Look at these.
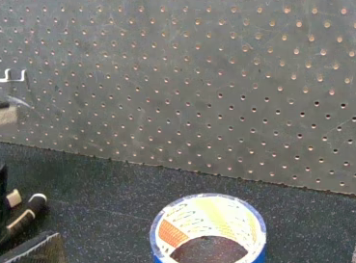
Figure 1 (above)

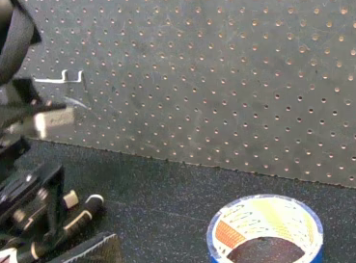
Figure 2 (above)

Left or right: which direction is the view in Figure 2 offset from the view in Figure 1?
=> left
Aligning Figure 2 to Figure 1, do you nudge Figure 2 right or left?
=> left
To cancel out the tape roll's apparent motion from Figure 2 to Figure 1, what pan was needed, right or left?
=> left
